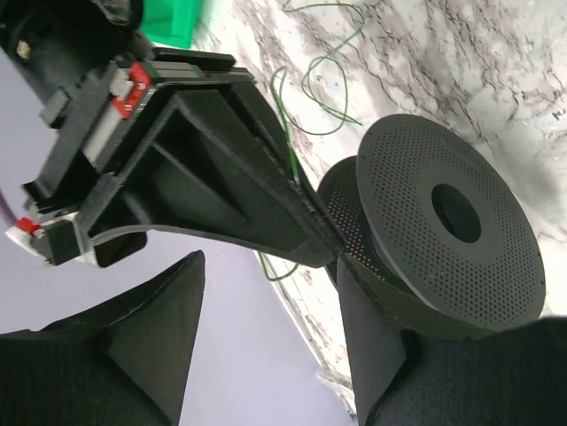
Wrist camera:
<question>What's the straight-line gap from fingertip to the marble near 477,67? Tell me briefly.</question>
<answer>The distance separating the marble near 477,67 from the fingertips is 28.9 centimetres.</answer>
